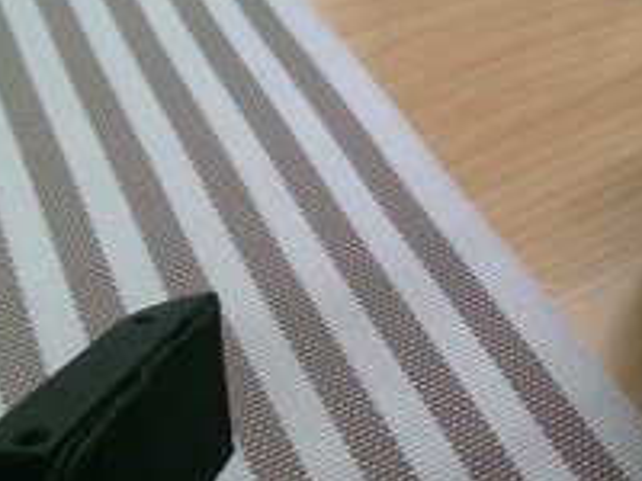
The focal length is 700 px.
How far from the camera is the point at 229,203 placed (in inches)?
8.88

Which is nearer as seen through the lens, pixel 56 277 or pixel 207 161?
pixel 56 277

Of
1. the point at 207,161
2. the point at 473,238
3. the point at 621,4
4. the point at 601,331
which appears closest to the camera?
the point at 601,331

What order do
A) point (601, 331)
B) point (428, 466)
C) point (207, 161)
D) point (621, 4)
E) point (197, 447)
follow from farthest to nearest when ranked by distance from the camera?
point (621, 4) > point (207, 161) > point (601, 331) > point (428, 466) > point (197, 447)

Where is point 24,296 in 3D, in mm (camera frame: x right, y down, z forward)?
(-79, 16, 208)

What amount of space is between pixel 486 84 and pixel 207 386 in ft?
0.651

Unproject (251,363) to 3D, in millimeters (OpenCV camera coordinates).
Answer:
(-17, 33, 189)

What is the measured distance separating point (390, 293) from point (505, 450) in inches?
2.21

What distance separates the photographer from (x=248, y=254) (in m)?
0.212

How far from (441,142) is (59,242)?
4.79 inches

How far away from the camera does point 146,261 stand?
21.3cm

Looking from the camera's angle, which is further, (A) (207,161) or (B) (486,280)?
(A) (207,161)

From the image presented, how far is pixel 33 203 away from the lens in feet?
0.753

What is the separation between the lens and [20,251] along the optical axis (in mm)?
218

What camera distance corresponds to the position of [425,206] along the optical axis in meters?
0.220

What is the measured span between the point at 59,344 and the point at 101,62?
118mm

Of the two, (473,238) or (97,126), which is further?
(97,126)

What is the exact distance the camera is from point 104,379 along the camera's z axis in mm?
76

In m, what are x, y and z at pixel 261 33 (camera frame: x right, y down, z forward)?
(-0.020, -0.078, 0.281)

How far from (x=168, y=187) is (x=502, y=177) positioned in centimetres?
10.6

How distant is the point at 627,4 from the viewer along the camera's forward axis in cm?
28.8

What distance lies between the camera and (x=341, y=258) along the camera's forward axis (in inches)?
8.24

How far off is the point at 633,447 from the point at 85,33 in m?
0.240
